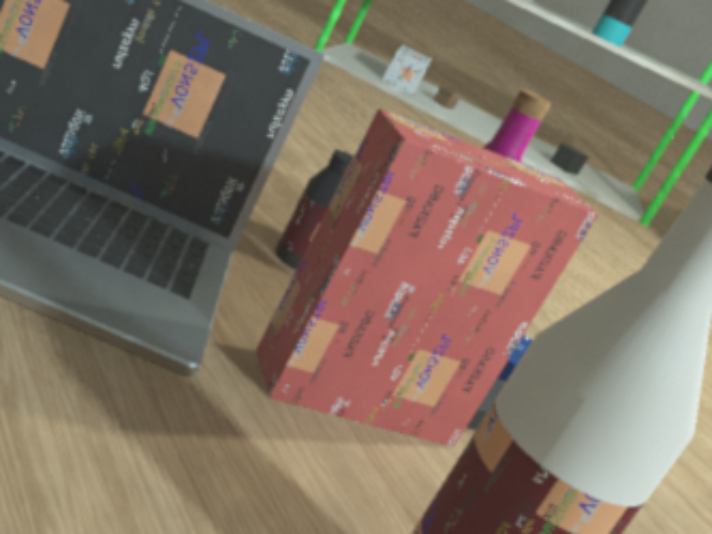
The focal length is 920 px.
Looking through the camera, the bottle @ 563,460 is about 408 mm away.
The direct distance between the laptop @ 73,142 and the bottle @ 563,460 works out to 518 mm.
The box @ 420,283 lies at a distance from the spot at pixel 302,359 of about 96 mm.
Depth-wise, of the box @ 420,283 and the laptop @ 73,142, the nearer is the box.
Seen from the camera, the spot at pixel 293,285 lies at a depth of 666 mm.
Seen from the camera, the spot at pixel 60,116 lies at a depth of 756 mm.
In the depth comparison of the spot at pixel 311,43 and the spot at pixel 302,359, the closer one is the spot at pixel 302,359.
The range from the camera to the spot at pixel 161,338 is 623 mm.
